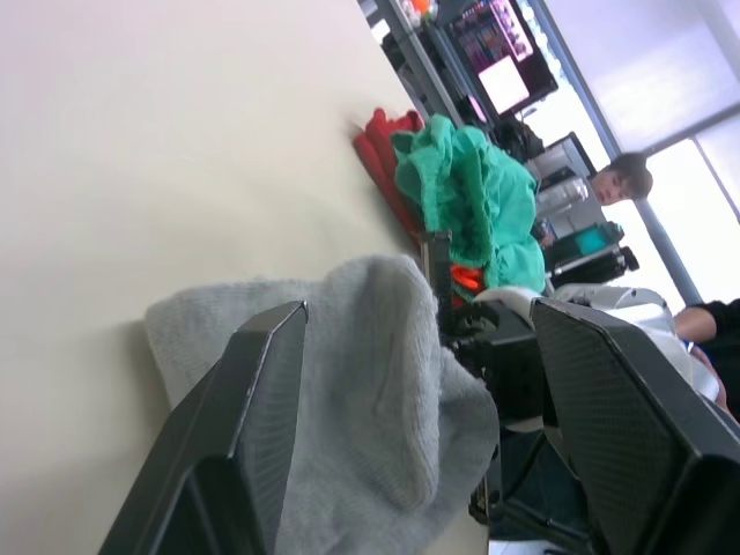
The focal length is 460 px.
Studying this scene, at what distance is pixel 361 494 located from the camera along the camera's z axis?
0.14 meters

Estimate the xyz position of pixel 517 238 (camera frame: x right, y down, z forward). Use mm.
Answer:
(153, -39, 472)

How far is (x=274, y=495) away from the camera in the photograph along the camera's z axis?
72 mm

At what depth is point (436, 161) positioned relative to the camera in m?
0.40

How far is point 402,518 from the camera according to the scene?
0.464ft

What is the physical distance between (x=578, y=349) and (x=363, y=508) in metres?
0.09

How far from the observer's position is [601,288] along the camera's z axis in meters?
0.22

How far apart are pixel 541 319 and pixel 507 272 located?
1.153ft

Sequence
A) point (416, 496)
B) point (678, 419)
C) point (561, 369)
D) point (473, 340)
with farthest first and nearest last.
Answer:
point (473, 340)
point (416, 496)
point (561, 369)
point (678, 419)

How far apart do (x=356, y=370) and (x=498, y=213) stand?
0.34 m

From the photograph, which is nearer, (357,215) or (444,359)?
(444,359)

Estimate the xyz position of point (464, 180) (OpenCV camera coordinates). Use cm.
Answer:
(8.7, -8.8, 41.9)

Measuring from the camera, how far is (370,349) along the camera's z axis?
6.15 inches

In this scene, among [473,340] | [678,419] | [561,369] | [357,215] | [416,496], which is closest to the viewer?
[678,419]

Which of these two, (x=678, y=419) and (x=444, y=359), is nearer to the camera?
(x=678, y=419)

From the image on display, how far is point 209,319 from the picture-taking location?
13.4 cm

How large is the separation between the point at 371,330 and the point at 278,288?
0.04 metres

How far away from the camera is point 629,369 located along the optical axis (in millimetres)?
67

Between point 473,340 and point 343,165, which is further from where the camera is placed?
point 343,165

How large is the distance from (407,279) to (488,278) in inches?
11.26

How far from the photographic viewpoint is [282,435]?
77 millimetres

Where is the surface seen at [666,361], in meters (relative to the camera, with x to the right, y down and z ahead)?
(0.047, 0.013, 0.071)

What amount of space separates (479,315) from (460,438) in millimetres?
75
